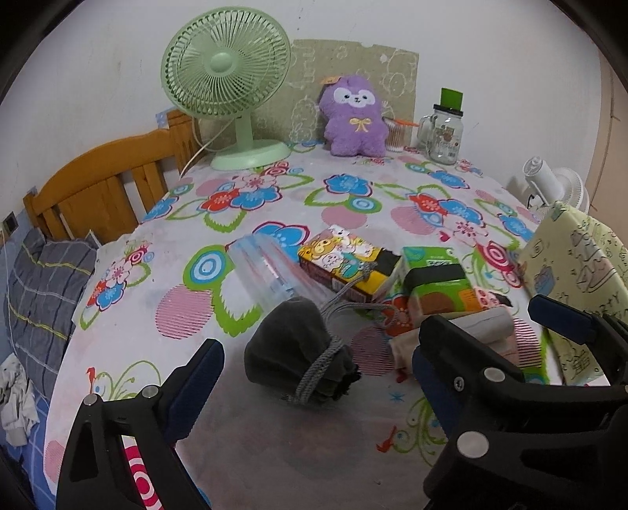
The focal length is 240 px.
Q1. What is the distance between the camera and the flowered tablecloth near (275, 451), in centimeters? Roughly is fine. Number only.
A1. 11

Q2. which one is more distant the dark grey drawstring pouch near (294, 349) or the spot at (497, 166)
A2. spot at (497, 166)

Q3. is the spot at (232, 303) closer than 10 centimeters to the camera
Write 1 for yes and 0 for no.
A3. 0

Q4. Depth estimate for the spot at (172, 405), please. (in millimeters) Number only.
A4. 64

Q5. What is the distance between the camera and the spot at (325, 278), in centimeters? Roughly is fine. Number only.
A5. 19

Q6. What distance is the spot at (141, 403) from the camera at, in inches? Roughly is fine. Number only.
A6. 2

